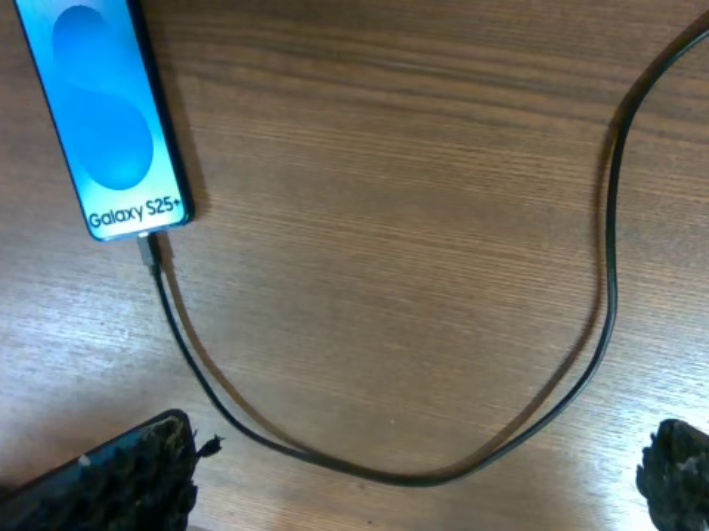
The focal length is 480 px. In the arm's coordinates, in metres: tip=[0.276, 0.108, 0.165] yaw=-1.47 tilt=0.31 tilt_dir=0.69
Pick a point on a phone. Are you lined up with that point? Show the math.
Phone: at (87, 37)
Going straight down, the gripper lands at: (484, 272)
Gap right in the image: about -0.228 m
Gap up in the image: about 0.131 m
Image right, in the arm's axes = (cos(yaw), sin(yaw)) = (cos(-1.47), sin(-1.47)) = (0.101, -0.995)
Image up, in the arm's axes = (-sin(yaw), cos(yaw)) = (0.995, 0.101)
Move = gap right * image right + gap up * image up = -0.228 * (0.101, -0.995) + 0.131 * (0.995, 0.101) = (0.107, 0.240) m
New position = tip + move = (0.276, 0.108) + (0.107, 0.240) = (0.383, 0.348) m
Distance to move = sqrt(0.107^2 + 0.240^2) = 0.263 m
Lined up (within 0.02 m)? 0.263 >= 0.02, so no
